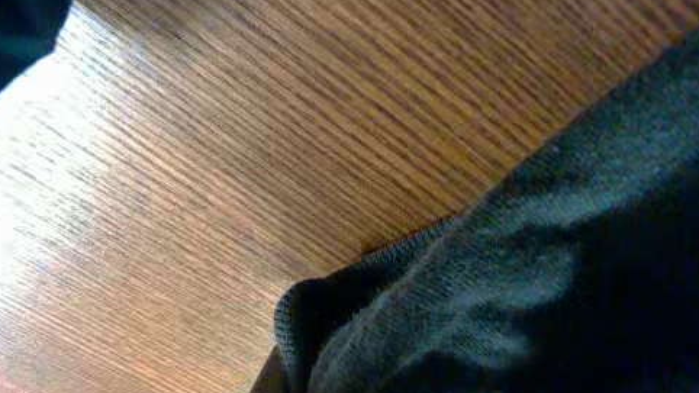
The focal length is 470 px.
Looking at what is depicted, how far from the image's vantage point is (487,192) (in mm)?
83

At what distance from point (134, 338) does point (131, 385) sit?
24 millimetres

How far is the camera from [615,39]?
0.068 m

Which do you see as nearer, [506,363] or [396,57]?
[396,57]

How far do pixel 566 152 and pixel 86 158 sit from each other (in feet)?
0.294

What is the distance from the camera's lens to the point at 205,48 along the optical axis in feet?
0.253

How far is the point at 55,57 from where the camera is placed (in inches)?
3.21

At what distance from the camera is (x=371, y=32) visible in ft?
0.237

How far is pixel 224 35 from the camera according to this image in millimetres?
75

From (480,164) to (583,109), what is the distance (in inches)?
0.68

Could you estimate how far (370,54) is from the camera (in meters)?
0.074

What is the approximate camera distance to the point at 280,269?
0.336 ft

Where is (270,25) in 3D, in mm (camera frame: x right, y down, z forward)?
(-13, -27, 74)

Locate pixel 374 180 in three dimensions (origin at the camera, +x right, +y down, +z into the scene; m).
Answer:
(0.004, -0.003, 0.087)

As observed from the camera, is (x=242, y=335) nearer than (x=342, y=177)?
No

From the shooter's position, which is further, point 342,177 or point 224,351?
point 224,351

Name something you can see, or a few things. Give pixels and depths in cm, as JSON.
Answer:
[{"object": "bunched hem", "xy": [431, 316], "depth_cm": 9.0}]
